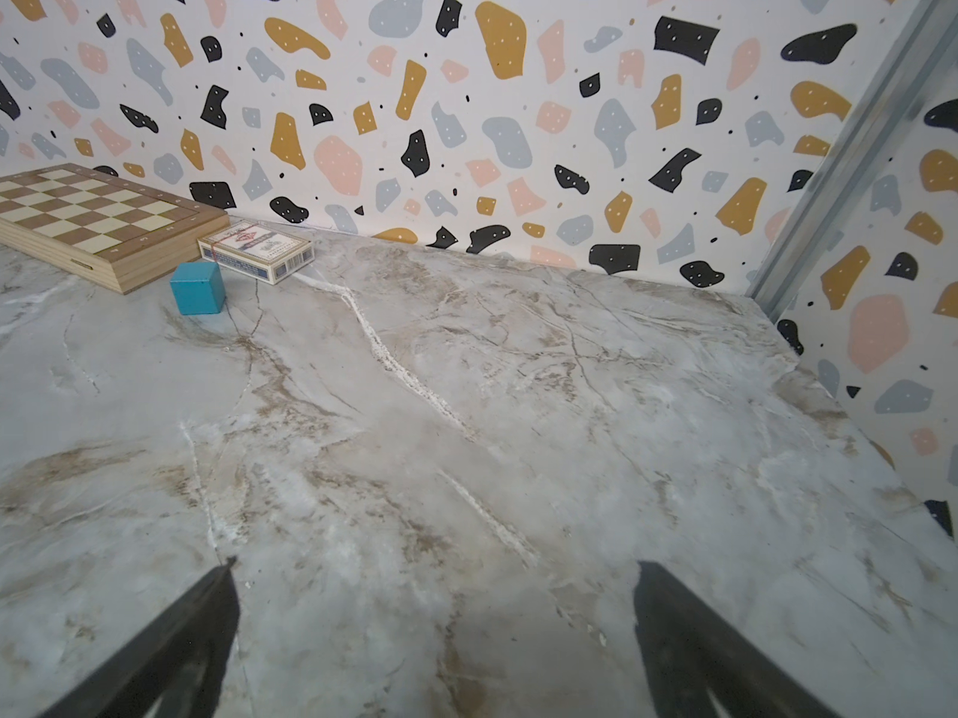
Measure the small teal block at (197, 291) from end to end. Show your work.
Physical span: about 3.9 cm
Edges: (195, 262), (200, 313)
Span in pixels = sqrt((200 - 195)^2 + (313 - 262)^2) = 51 px
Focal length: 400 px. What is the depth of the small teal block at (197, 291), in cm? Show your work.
Distance = focal length * physical span / span in pixels = 400 * 3.9 / 51 = 30.6 cm
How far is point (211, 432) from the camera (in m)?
0.24
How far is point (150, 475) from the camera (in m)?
0.22
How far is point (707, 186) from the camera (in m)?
0.41
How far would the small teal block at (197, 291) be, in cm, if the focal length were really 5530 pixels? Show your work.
Distance = focal length * physical span / span in pixels = 5530 * 3.9 / 51 = 422.9 cm
